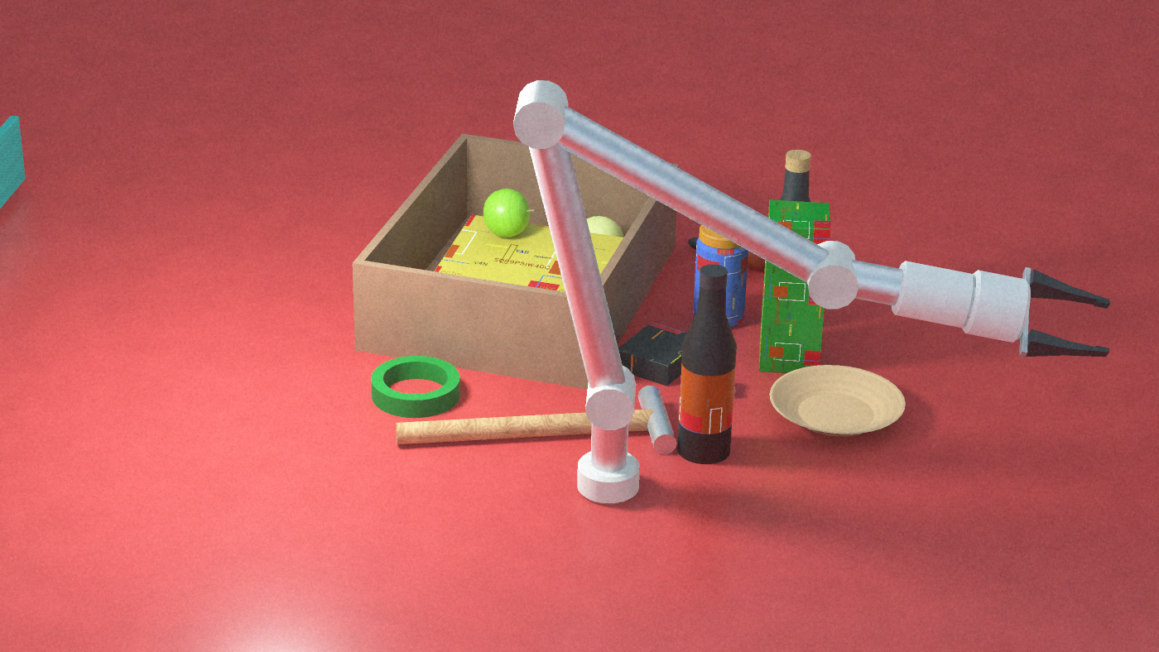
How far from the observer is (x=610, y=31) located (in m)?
3.747

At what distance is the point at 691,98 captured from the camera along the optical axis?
11.519 ft

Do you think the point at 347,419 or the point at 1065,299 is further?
the point at 347,419

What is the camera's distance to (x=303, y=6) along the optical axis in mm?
3816

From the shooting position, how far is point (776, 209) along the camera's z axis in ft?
8.939

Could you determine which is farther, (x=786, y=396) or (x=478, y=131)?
(x=478, y=131)

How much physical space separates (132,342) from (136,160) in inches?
21.00

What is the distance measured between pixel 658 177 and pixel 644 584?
42.2cm

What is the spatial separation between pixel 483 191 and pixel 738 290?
437mm

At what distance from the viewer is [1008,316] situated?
237.6 centimetres

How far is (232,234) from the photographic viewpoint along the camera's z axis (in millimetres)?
3073

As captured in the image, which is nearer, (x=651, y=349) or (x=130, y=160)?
(x=651, y=349)

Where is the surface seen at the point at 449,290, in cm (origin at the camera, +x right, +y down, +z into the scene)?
(-15.5, -4.2, 272.6)

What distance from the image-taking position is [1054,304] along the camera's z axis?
294.7cm

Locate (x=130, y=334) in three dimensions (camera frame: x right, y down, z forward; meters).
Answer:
(-0.552, 0.011, 2.828)

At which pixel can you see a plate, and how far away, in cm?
(837, 400), 271.7 cm

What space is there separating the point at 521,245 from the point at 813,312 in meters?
0.404

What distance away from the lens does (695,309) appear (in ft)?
9.432
